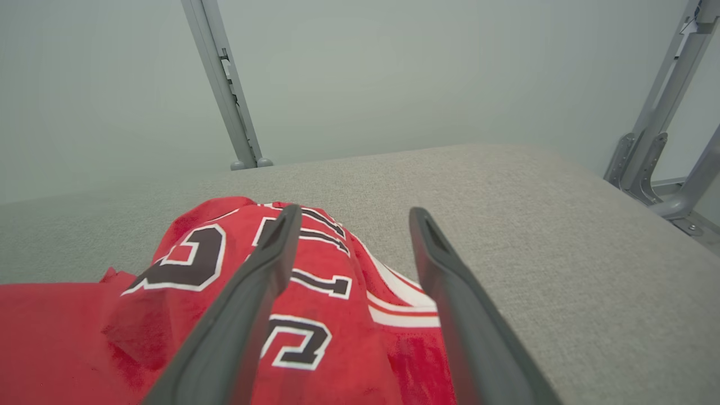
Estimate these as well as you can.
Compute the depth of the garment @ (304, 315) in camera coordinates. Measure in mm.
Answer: 134 millimeters, roughly.
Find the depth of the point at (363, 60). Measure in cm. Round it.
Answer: That's 61 centimeters.
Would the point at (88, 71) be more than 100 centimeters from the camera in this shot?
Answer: no
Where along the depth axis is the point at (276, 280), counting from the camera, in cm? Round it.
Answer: Looks like 8 centimeters.
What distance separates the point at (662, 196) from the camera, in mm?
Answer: The depth is 691 millimeters.
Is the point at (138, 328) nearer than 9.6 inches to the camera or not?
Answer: yes
